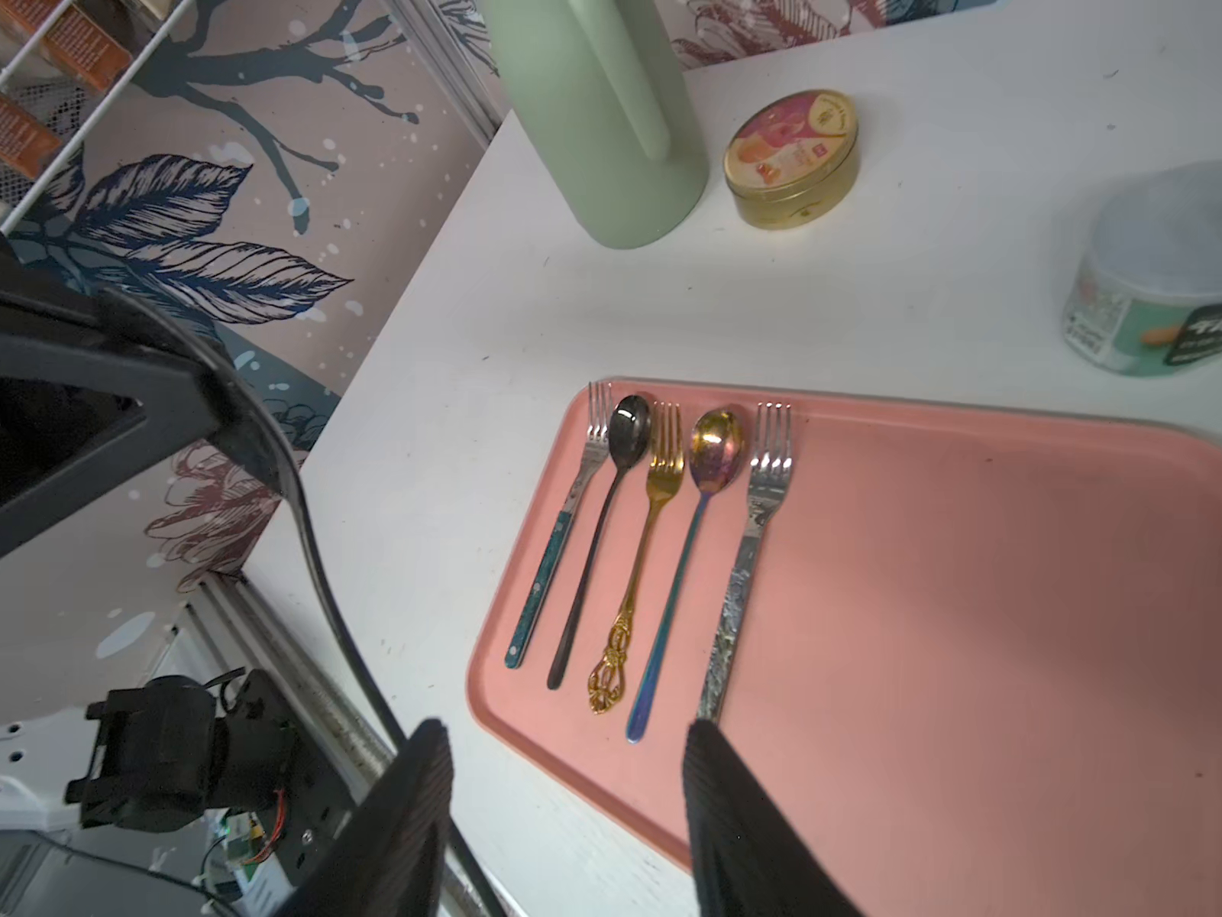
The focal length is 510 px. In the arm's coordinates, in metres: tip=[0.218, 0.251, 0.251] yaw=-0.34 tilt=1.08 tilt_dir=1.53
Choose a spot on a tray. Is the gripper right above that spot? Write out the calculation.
Tray: at (992, 714)
Going straight down, the gripper lands at: (788, 773)
Error right in the picture ≈ 0.096 m
Error up in the picture ≈ 0.021 m
Picture right, in the arm's axes = (cos(yaw), sin(yaw)) = (cos(-0.34), sin(-0.34)) = (0.943, -0.333)
Picture up, in the arm's axes = (-sin(yaw), cos(yaw)) = (0.333, 0.943)
Move = error right · picture right + error up · picture up = 0.096 · (0.943, -0.333) + 0.021 · (0.333, 0.943) = (0.098, -0.012) m
Target = tip + move = (0.218, 0.251) + (0.098, -0.012) = (0.316, 0.239) m
Length of the move = √(0.098² + (-0.012)²) = 0.099 m
Lined up (within 0.02 m)? 0.099 ≥ 0.02, so no
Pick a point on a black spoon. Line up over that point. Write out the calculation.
Black spoon: at (631, 415)
Going straight down, the gripper lands at: (788, 773)
Error right in the picture ≈ -0.066 m
Error up in the picture ≈ 0.227 m
Picture right, in the arm's axes = (cos(yaw), sin(yaw)) = (cos(-0.34), sin(-0.34)) = (0.943, -0.333)
Picture up, in the arm's axes = (-sin(yaw), cos(yaw)) = (0.333, 0.943)
Move = error right · picture right + error up · picture up = -0.066 · (0.943, -0.333) + 0.227 · (0.333, 0.943) = (0.013, 0.236) m
Target = tip + move = (0.218, 0.251) + (0.013, 0.236) = (0.231, 0.487) m
Length of the move = √(0.013² + 0.236²) = 0.236 m
Lined up already (within 0.02 m)? 0.236 ≥ 0.02, so no
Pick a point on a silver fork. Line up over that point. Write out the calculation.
Silver fork: at (773, 415)
Going straight down, the gripper lands at: (788, 773)
Error right in the picture ≈ 0.033 m (measured in the arm's xy plane; from this camera angle, the point appears left of the landing spot)
Error up in the picture ≈ 0.200 m
Picture right, in the arm's axes = (cos(yaw), sin(yaw)) = (cos(-0.34), sin(-0.34)) = (0.943, -0.333)
Picture up, in the arm's axes = (-sin(yaw), cos(yaw)) = (0.333, 0.943)
Move = error right · picture right + error up · picture up = 0.033 · (0.943, -0.333) + 0.200 · (0.333, 0.943) = (0.098, 0.178) m
Target = tip + move = (0.218, 0.251) + (0.098, 0.178) = (0.316, 0.429) m
Length of the move = √(0.098² + 0.178²) = 0.203 m
Lined up already (within 0.02 m)? 0.203 ≥ 0.02, so no
